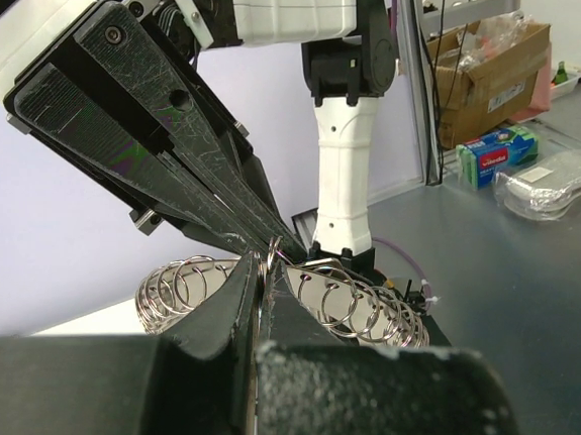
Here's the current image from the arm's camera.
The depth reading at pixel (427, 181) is 83.0 cm.
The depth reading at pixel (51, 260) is 79.0 cm.
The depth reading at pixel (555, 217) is 63.8 cm.
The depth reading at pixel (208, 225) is 16.2 cm.
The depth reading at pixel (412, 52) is 68.4 cm.
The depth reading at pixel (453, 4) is 67.9 cm.
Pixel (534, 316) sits 53.4 cm from the camera.
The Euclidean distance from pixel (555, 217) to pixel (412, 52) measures 35.4 cm.
